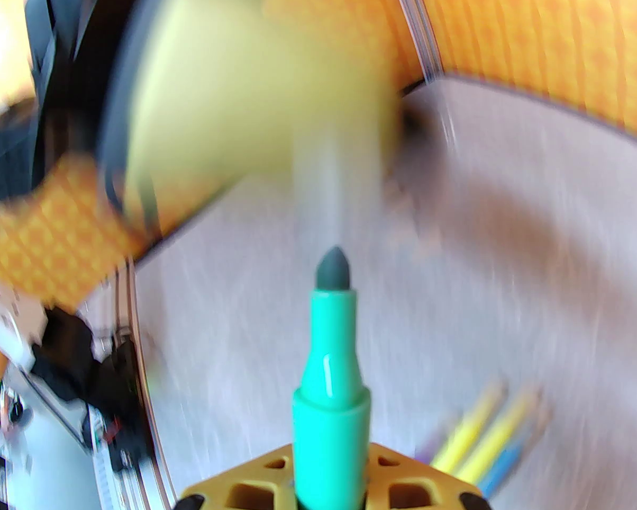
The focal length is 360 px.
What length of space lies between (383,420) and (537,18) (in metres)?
0.599

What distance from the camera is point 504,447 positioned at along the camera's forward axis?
185 millimetres

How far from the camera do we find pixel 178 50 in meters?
0.041

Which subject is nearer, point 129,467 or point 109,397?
point 129,467

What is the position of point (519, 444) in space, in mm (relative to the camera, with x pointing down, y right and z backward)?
(129, 139, -188)

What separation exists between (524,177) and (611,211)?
0.116m

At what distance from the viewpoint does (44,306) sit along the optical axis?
0.274m

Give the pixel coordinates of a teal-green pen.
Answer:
(329,403)

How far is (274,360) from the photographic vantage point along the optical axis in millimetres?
322

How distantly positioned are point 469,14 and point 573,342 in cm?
59.6

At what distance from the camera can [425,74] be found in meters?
0.691

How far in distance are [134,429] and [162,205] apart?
15.55 inches

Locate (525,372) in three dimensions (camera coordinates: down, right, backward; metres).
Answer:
(0.086, 0.156, -0.222)

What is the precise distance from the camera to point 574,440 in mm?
169

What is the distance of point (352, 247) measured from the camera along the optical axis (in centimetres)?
38.6

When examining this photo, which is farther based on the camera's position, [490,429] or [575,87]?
[575,87]

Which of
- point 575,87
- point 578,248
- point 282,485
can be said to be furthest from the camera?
point 575,87

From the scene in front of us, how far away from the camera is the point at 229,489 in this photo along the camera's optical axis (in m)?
0.060
